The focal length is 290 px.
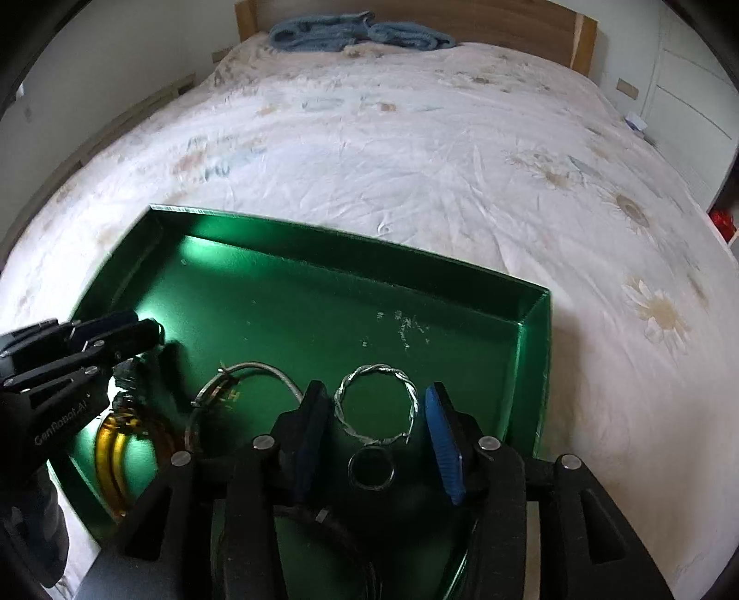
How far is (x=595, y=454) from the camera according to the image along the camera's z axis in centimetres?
10.1

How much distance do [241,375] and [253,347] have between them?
0.67 inches

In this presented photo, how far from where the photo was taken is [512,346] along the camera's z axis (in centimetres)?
14.1

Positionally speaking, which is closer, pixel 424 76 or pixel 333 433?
pixel 333 433

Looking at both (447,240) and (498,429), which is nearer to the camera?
(498,429)

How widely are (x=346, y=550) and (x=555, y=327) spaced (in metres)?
0.158

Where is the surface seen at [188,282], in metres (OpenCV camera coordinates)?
(-0.133, -0.023, 0.170)

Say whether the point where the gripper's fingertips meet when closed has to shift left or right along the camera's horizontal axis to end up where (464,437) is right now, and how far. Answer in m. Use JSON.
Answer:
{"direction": "right", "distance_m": 0.025}

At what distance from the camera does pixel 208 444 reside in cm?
11.5

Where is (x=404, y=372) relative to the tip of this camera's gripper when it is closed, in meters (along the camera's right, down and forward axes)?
(0.013, -0.008, 0.007)

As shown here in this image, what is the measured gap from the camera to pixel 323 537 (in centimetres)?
9.4

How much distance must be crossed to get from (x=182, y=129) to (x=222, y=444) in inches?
26.39

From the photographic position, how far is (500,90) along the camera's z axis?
478mm

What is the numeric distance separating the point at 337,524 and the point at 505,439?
8.4 centimetres

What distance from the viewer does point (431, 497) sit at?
104mm

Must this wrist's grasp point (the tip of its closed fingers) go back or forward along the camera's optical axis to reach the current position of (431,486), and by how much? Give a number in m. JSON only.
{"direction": "back", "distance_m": 0.022}

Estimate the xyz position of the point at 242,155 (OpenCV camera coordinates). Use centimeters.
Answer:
(-15.8, -18.8, 27.1)

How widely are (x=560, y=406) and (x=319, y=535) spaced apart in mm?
130

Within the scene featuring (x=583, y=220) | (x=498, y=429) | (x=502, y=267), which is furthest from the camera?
(x=583, y=220)

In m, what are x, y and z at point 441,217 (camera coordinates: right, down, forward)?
(0.046, -0.069, 0.192)

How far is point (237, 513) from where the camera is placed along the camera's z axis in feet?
0.145

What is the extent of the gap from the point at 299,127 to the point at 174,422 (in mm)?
356

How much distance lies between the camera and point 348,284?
0.534ft

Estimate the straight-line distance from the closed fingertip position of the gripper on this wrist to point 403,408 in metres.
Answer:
0.014

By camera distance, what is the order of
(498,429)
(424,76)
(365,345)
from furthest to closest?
(424,76) → (365,345) → (498,429)

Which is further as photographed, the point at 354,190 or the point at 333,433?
the point at 354,190

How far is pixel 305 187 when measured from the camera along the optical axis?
21.9 cm
